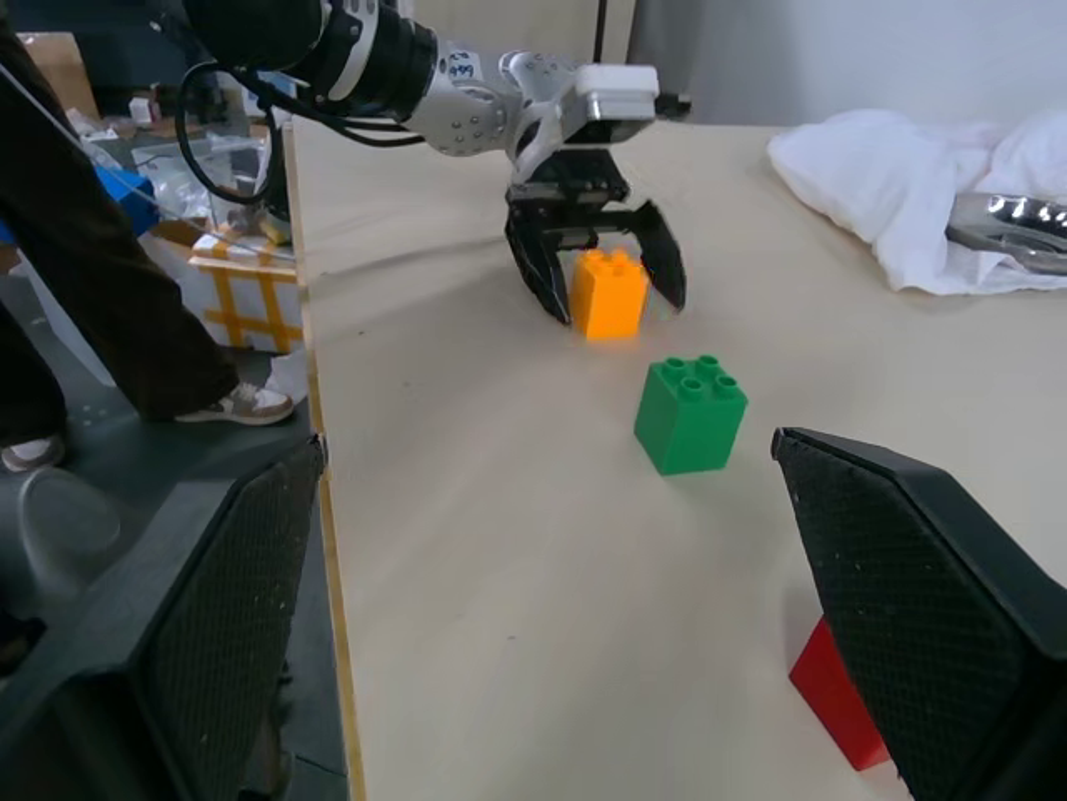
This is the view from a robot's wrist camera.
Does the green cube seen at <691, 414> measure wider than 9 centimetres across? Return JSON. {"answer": false}
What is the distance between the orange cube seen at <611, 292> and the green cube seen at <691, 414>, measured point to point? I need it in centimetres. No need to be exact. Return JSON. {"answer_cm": 11}
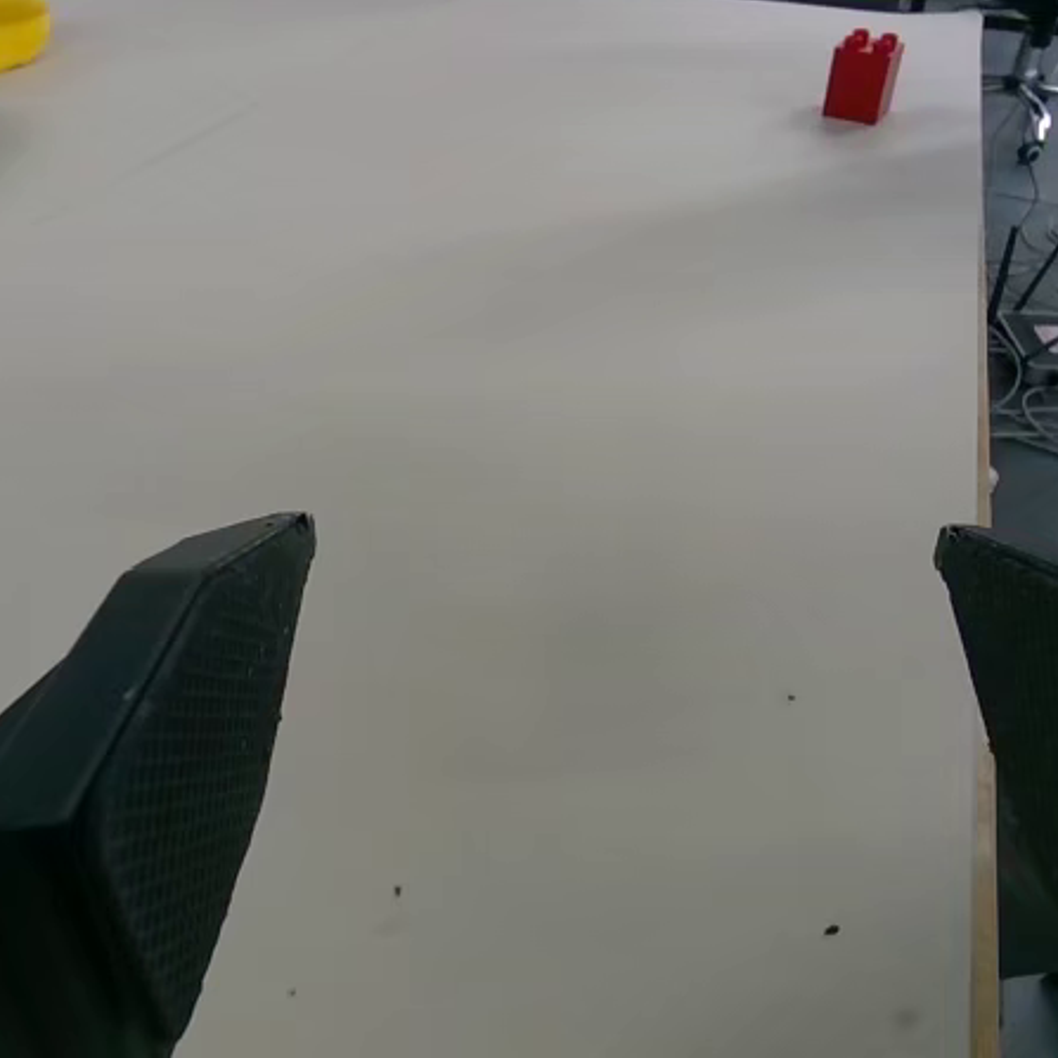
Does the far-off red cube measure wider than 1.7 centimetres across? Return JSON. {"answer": true}
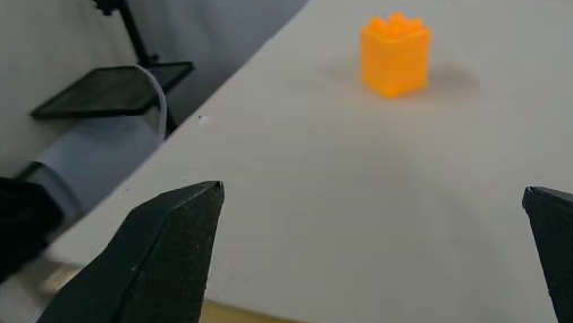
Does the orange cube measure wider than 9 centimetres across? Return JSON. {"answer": false}
